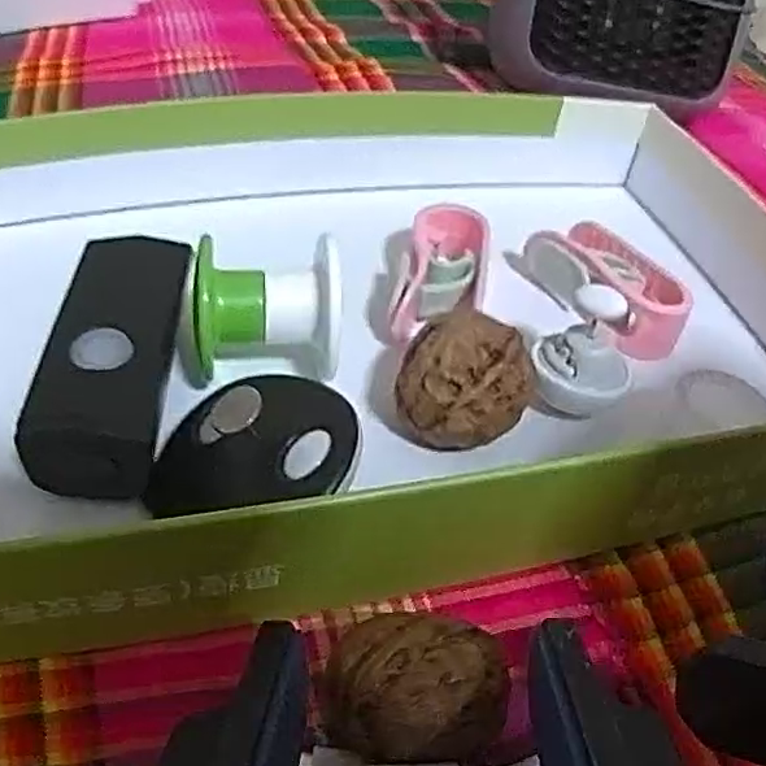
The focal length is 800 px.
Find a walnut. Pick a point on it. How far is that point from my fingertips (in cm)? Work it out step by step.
Where the fingertips would meet: at (415, 647), depth: about 13.1 cm
Walnut: at (420, 683), depth: about 11.2 cm
Ahead = object depth - fingertip depth = 11.2 - 13.1 = -1.9 cm
Right of the fingertips: about 0.1 cm
Down from the fingertips: about 0.0 cm
Distance = sqrt(ahead^2 + right^2 + down^2) = sqrt((-1.9)^2 + 0.1^2 + 0.0^2) = 1.9 cm
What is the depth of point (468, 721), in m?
0.112
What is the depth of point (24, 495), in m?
0.152
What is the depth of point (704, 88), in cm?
32.3
